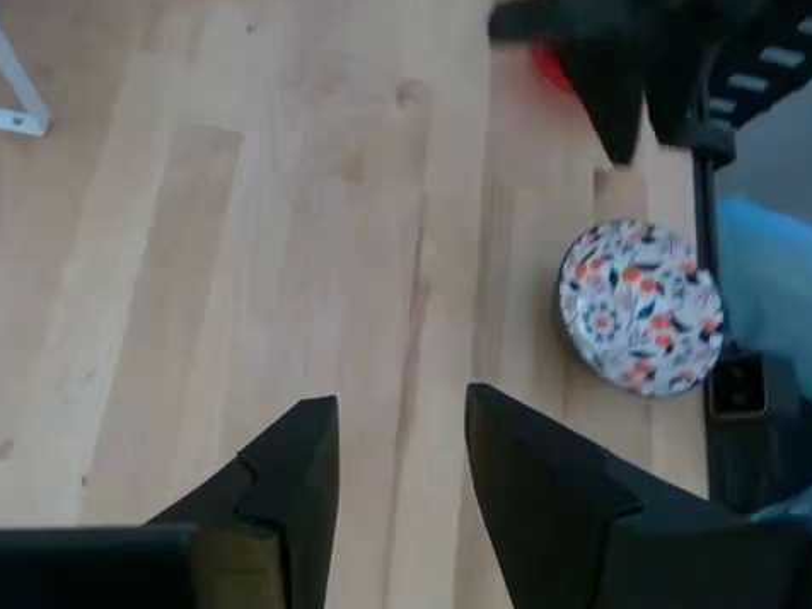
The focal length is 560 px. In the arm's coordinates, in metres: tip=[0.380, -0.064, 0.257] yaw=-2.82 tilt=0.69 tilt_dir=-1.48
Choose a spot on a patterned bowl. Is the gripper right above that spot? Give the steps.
Patterned bowl: pixel (638, 299)
Going straight down, the gripper lands at: (286, 463)
Gap right in the picture ≈ 0.251 m
Gap up in the picture ≈ 0.117 m
Picture right, in the arm's axes = (cos(yaw), sin(yaw)) = (cos(-2.82), sin(-2.82)) = (-0.949, -0.316)
Picture up, in the arm's axes = (-sin(yaw), cos(yaw)) = (0.316, -0.949)
Move = gap right × picture right + gap up × picture up = 0.251 × (-0.949, -0.316) + 0.117 × (0.316, -0.949) = (-0.201, -0.190) m
Goal = tip + move = (0.380, -0.064) + (-0.201, -0.190) = (0.179, -0.254) m
Distance to move = √((-0.201)² + (-0.190)²) = 0.277 m
Lined up (within 0.02 m)? 0.277 ≥ 0.02, so no
